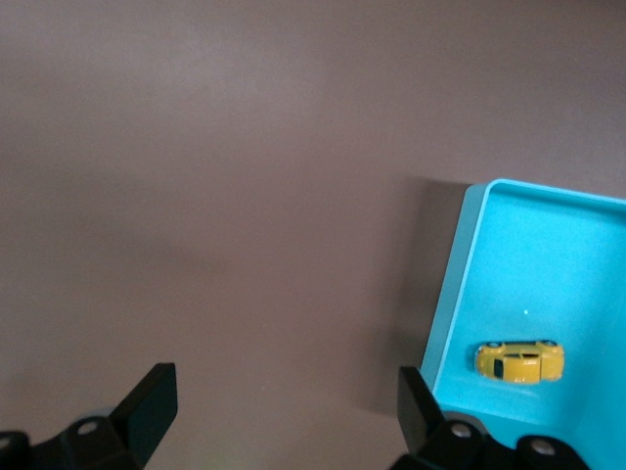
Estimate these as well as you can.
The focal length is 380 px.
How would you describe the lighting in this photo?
Soft and fairly dim, with gentle shadows

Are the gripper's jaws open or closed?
The gripper's jaws are open, with a wide gap between them.

How far apart are the jaw tips and the yellow beetle car near (519, 361)?
15.9 inches

Determine how far the end effector tips are from the teal bin near (457, 269).
11.0 inches

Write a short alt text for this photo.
A yellow toy car sits in a bright blue container on a plain brownish surface, with two black gripper jaws at the bottom edge.

